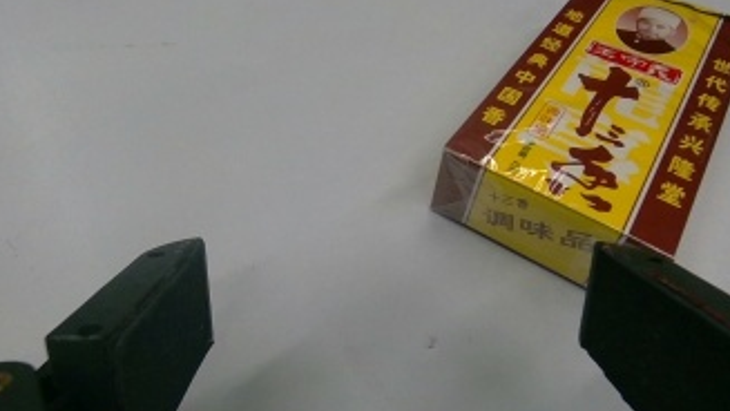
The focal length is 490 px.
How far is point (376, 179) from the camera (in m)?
0.150
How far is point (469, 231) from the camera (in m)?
0.139
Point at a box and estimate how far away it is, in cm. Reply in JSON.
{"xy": [577, 157], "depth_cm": 12.4}
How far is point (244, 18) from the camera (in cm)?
20.0
